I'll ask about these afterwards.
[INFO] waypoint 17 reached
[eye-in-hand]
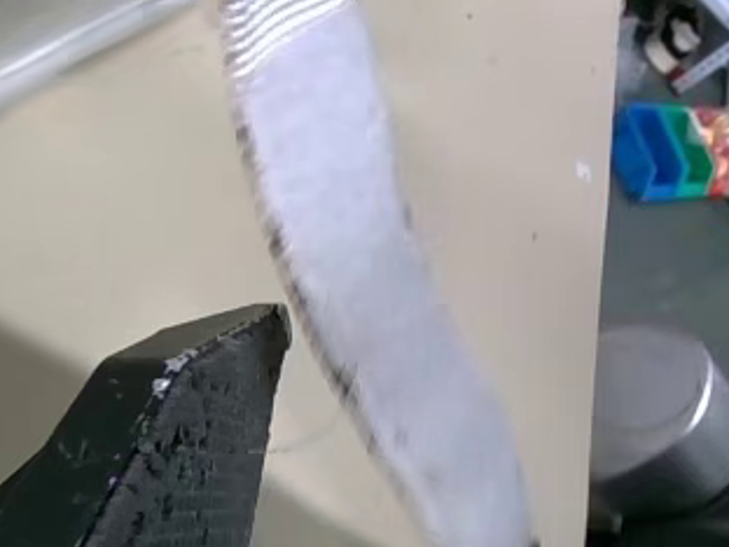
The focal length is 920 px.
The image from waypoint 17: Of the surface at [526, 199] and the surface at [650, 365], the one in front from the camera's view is the surface at [526, 199].
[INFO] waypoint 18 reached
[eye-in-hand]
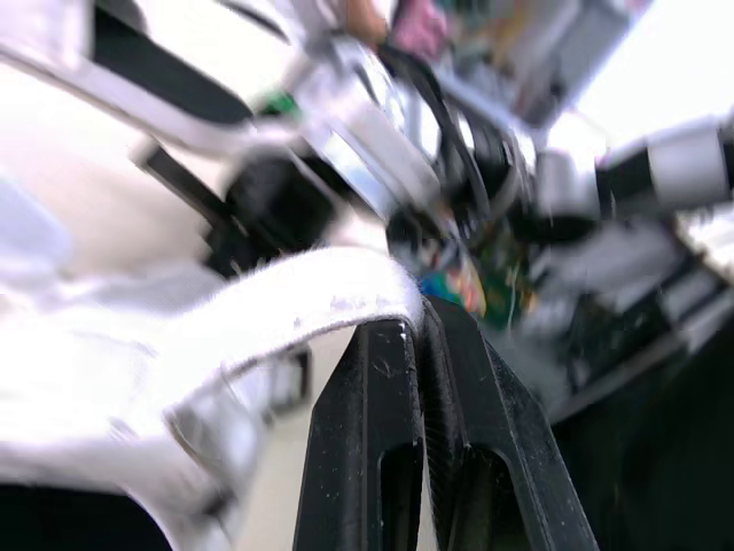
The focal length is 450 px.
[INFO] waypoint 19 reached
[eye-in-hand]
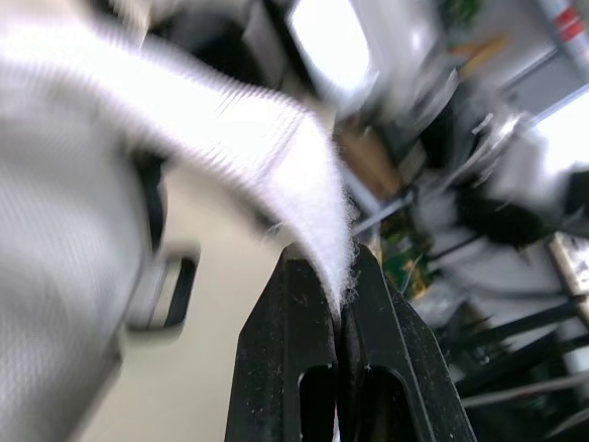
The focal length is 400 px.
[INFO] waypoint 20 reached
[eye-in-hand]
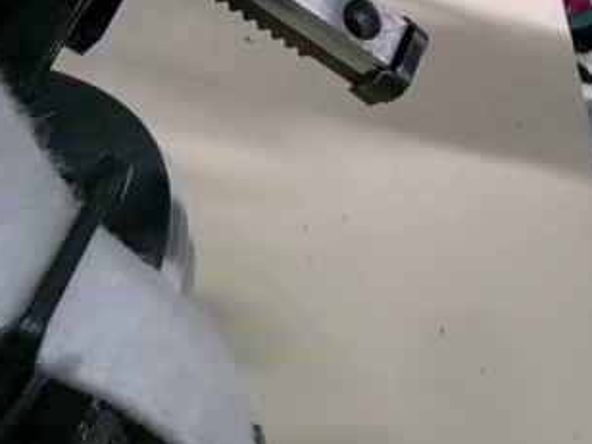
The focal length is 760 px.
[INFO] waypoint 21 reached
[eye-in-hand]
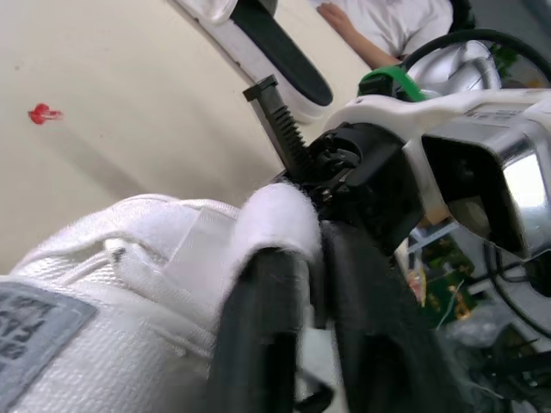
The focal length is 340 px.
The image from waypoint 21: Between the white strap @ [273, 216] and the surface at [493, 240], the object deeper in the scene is the surface at [493, 240].
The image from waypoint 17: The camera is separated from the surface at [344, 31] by 9.2 cm.
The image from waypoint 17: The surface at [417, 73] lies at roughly 19.8 cm from the camera.
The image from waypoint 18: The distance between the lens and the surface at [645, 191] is 29.5 cm.
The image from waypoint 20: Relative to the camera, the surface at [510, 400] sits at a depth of 15.3 cm.
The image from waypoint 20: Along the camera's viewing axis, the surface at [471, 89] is 23.0 cm out.
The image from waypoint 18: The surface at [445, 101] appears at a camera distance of 21.7 cm.
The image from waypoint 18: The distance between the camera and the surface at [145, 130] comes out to 32.8 cm.
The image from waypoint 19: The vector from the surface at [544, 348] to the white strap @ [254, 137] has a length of 50.4 cm.
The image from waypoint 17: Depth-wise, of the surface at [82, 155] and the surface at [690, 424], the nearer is the surface at [82, 155].
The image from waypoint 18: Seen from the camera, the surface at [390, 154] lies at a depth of 18.1 cm.
